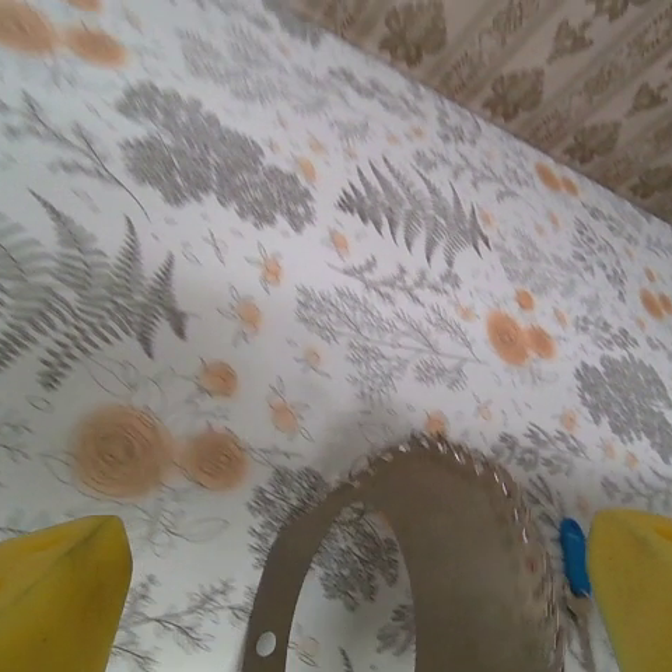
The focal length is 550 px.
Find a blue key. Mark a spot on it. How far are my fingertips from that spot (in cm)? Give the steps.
Where the fingertips would meet: pixel (358, 536), depth ≈ 9.4 cm
Blue key: pixel (574, 556), depth ≈ 34.6 cm
Ahead = object depth − fingertip depth = 34.6 − 9.4 = 25.2 cm
Right of the fingertips ≈ 14.3 cm
Down from the fingertips ≈ 10.6 cm
Straight-line distance = √(ahead² + right² + down²) = √(25.2² + 14.3² + 10.6²) = 30.9 cm
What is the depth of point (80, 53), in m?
0.308
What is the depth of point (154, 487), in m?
0.228
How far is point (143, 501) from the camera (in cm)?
22.3
